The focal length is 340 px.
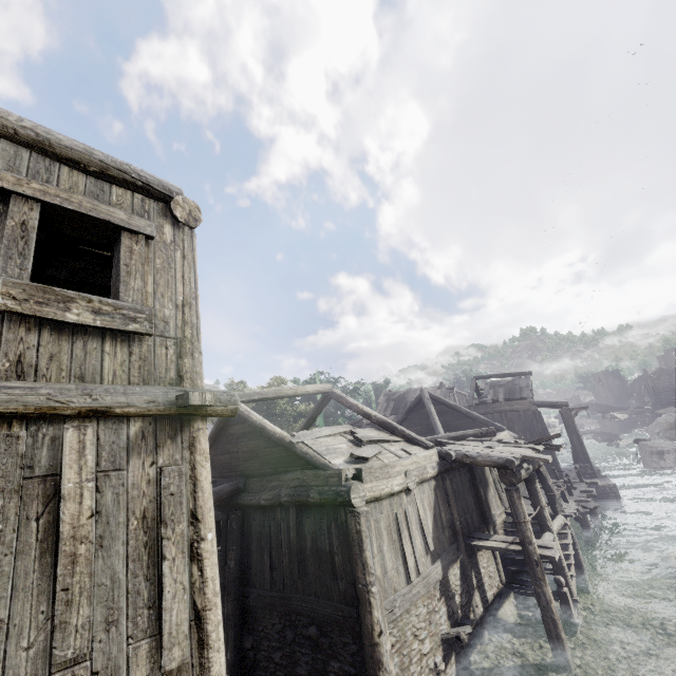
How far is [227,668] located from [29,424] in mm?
10442

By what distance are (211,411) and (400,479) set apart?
24.5 feet

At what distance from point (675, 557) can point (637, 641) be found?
6.08 meters

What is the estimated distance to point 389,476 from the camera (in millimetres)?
9398

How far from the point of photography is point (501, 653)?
9578 millimetres

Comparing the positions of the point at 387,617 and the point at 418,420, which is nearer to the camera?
the point at 387,617

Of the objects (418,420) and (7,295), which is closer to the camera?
(7,295)

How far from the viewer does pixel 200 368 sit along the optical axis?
392 cm

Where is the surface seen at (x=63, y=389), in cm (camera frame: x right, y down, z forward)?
(-236, 44, 291)

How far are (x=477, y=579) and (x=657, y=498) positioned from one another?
19.2 meters

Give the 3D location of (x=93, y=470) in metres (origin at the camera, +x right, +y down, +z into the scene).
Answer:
(-2.08, 1.13, 2.88)

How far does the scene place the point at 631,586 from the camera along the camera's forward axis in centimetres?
1218

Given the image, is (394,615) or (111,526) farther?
(394,615)

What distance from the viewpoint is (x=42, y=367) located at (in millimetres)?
2971

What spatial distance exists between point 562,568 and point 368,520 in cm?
799

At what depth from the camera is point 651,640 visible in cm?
948

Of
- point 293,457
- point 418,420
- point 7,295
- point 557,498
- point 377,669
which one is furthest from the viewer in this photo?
point 418,420

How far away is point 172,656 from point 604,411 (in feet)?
316

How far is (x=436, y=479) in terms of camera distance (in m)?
11.3

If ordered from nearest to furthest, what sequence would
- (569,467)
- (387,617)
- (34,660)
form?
(34,660)
(387,617)
(569,467)

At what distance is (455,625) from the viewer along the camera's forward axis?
369 inches

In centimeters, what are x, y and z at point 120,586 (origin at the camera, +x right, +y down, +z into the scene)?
(-180, 206, 280)

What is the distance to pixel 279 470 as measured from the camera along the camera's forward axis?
1003 centimetres
